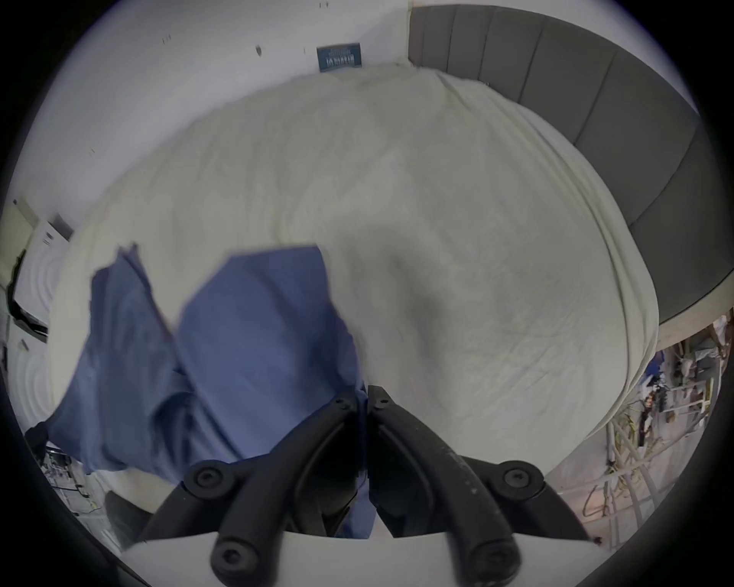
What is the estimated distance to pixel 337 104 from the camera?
29.2 cm

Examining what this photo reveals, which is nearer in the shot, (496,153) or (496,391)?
(496,391)

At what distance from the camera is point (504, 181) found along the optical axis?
203 millimetres

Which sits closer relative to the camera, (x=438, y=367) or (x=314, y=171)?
(x=438, y=367)

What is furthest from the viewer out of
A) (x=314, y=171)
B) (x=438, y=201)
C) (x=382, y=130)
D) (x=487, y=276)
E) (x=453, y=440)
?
(x=382, y=130)

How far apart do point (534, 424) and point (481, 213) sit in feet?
0.666

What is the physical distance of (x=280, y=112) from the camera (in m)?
0.310

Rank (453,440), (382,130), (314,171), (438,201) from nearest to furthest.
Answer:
(453,440) → (438,201) → (314,171) → (382,130)

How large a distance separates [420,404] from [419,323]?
0.060m

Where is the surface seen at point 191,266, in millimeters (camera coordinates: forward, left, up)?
(187, 194, 31)

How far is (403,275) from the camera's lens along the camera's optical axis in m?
0.173

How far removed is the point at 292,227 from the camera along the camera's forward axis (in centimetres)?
19.3

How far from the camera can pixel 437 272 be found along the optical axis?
0.172 meters

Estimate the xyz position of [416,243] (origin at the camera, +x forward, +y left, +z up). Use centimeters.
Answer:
(18.1, -4.3, 4.4)

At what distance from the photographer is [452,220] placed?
187mm

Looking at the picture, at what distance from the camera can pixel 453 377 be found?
0.145 metres

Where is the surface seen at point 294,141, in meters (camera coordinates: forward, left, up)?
(0.248, 0.103, 0.216)

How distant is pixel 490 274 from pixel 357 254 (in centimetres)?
11.7

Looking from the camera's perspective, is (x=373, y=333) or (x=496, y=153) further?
(x=496, y=153)

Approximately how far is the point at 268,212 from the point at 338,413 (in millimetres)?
203

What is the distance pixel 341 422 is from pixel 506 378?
13.9 centimetres

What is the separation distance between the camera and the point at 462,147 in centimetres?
22.4
